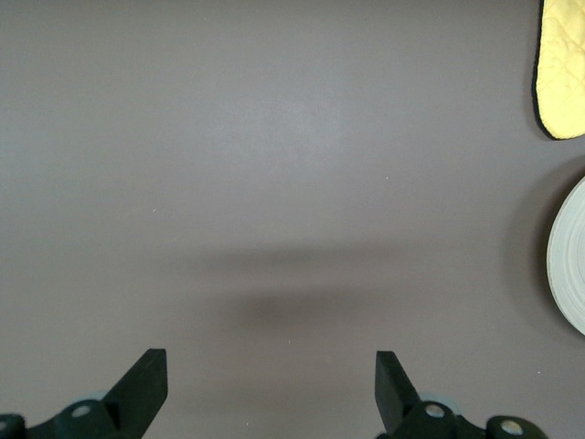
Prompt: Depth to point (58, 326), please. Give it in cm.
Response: 53.3cm

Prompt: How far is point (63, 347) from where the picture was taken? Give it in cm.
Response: 53.7cm

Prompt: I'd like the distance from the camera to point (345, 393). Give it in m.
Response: 0.544m

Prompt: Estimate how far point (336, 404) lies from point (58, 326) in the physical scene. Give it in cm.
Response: 44.3cm

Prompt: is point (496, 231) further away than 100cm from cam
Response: no

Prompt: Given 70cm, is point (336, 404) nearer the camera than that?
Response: yes

